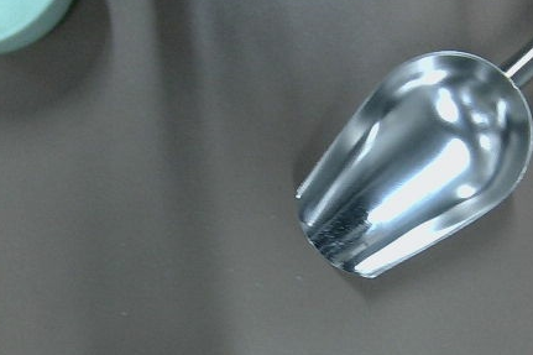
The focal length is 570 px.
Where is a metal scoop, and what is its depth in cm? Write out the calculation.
Location: (435, 147)
Opposite edges: (420, 55), (529, 152)
Size in the image = √((529 − 420)² + (152 − 55)²) = 146 px
True size ≈ 8.4 cm
Distance = focal length × true size / size in the image = 570 × 8.4 / 146 = 32.8 cm
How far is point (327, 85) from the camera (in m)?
0.369
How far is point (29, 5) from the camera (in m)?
0.369
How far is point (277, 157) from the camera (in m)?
0.369
